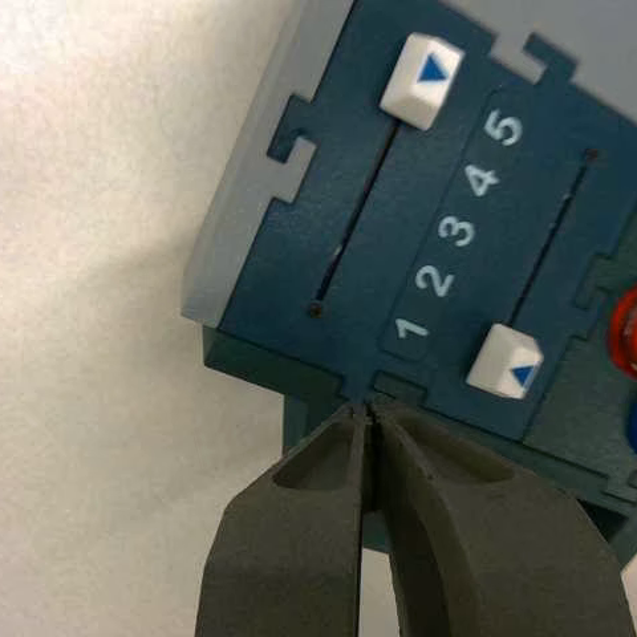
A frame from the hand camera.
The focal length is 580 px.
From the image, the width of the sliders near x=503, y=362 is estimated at 1.9 cm.
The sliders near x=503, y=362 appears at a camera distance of 16.5 cm.
